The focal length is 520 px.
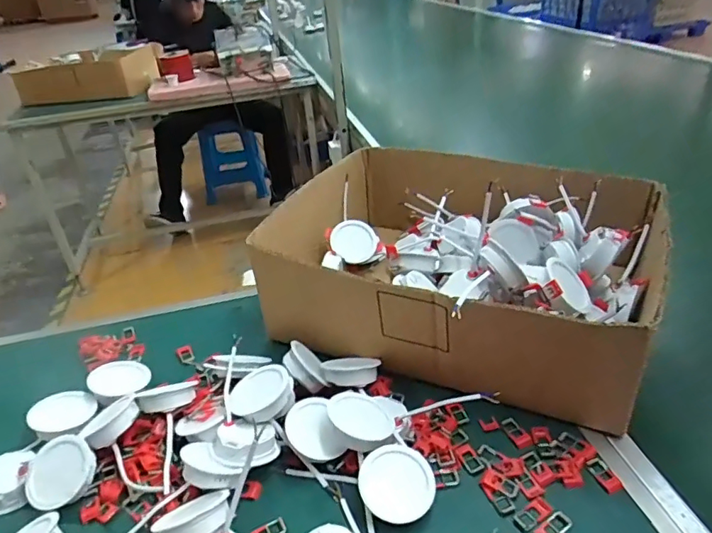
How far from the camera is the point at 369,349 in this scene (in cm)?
65.8

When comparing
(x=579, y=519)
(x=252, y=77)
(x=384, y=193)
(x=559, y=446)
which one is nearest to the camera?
(x=579, y=519)

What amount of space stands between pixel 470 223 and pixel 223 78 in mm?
1569

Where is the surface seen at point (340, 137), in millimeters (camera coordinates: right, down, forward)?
(-51, -408, 1656)

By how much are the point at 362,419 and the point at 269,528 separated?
0.137 meters

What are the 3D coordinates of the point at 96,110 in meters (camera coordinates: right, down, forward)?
(-0.999, -0.603, 2.013)

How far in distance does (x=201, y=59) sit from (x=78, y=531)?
218.8cm

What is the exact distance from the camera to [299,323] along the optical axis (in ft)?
2.245

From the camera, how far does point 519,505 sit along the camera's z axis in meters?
0.503

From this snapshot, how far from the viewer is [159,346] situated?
759 millimetres

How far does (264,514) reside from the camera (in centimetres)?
51.9

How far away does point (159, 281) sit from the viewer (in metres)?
2.117

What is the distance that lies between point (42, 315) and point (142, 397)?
204.9 centimetres

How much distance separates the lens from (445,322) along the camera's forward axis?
0.569m

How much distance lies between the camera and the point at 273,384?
1.936 feet

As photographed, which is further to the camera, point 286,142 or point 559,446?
point 286,142

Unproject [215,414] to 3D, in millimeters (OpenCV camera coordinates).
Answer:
(-161, 170, 598)

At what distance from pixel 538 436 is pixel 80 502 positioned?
19.23 inches

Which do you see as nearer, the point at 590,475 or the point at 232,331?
the point at 590,475

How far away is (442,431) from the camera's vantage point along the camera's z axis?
580 mm

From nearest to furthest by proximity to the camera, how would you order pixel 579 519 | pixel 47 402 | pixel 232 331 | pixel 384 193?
pixel 579 519 < pixel 47 402 < pixel 232 331 < pixel 384 193

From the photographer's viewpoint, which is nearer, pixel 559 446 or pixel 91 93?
pixel 559 446

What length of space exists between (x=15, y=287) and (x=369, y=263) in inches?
83.55
